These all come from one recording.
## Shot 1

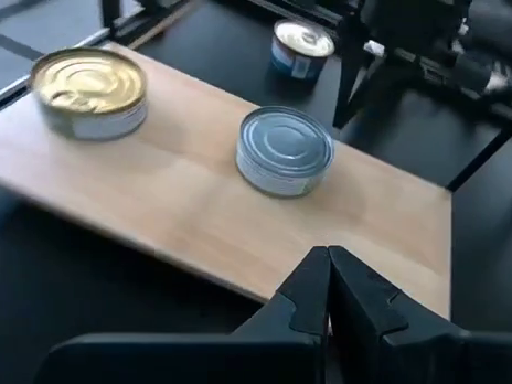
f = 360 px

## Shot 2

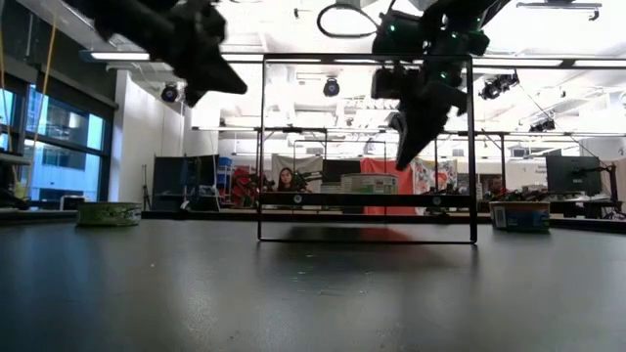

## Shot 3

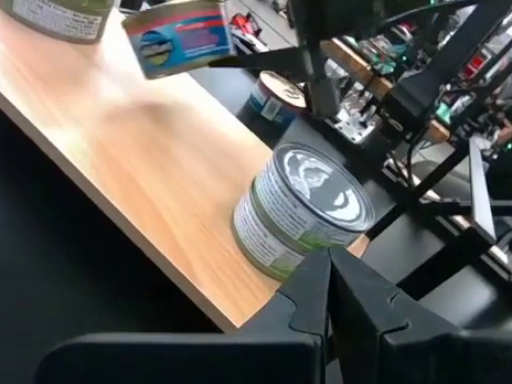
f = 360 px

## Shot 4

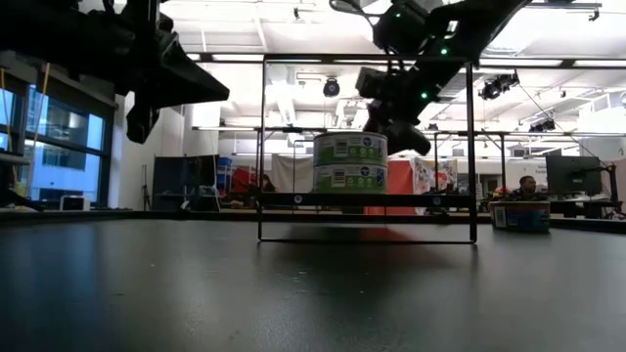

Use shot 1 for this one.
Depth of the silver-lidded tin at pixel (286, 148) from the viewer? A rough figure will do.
32 cm.

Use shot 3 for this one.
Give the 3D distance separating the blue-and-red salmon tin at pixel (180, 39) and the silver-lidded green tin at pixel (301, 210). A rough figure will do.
17 cm.

